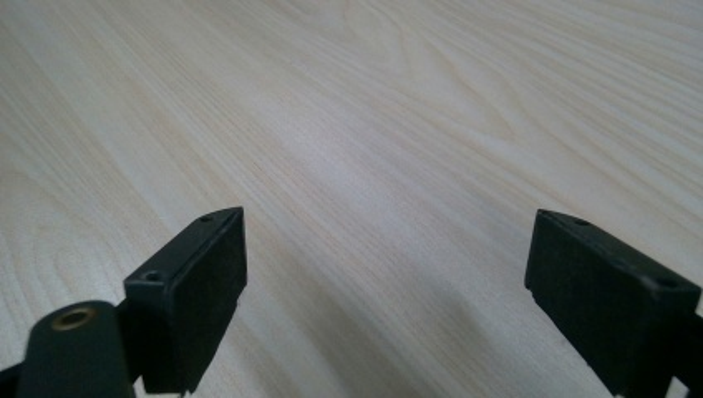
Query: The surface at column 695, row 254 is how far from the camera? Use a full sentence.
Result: The surface at column 695, row 254 lies at roughly 13.2 cm from the camera.
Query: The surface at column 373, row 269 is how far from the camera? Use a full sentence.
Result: The surface at column 373, row 269 lies at roughly 13.3 cm from the camera.
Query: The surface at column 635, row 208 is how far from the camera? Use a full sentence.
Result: The surface at column 635, row 208 lies at roughly 14.1 cm from the camera.
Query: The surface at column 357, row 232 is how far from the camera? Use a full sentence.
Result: The surface at column 357, row 232 lies at roughly 13.9 cm from the camera.
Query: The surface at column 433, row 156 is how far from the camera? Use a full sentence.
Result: The surface at column 433, row 156 lies at roughly 15.4 cm from the camera.
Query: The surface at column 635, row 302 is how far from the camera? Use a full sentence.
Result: The surface at column 635, row 302 lies at roughly 6.5 cm from the camera.
